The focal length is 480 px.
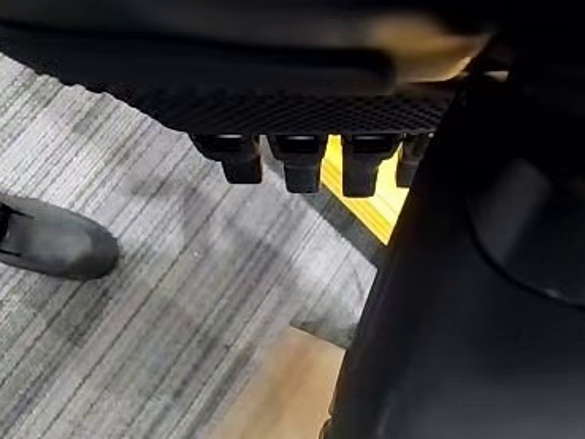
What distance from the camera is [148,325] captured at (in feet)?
1.791

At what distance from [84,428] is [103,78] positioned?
0.554m

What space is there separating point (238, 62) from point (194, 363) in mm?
546

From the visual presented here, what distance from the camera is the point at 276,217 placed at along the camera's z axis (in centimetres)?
60.2

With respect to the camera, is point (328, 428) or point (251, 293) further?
point (251, 293)

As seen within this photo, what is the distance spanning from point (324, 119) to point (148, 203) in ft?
1.625

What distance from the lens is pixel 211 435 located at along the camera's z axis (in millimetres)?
566

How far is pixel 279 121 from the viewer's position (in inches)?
3.37

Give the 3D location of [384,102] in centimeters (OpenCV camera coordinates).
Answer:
(1.4, -1.8, 7.5)

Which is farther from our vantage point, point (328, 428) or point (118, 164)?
point (118, 164)

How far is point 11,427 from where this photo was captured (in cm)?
50.8

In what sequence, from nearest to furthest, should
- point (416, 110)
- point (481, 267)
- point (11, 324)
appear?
point (481, 267) → point (416, 110) → point (11, 324)

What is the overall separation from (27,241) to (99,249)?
62mm

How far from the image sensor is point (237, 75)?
61mm

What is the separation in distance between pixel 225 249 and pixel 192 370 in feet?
0.467

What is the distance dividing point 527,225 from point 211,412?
579 millimetres

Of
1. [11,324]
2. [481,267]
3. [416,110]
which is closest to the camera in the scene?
[481,267]

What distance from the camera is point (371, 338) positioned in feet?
0.193

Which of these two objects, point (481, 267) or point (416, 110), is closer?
point (481, 267)

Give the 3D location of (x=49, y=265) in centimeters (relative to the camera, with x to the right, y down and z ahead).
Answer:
(-22.9, 4.4, 48.1)

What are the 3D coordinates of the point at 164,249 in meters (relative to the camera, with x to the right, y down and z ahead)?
(-0.142, 0.034, 0.554)

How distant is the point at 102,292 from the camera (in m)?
0.533

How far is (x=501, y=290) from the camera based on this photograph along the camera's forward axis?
0.049 m
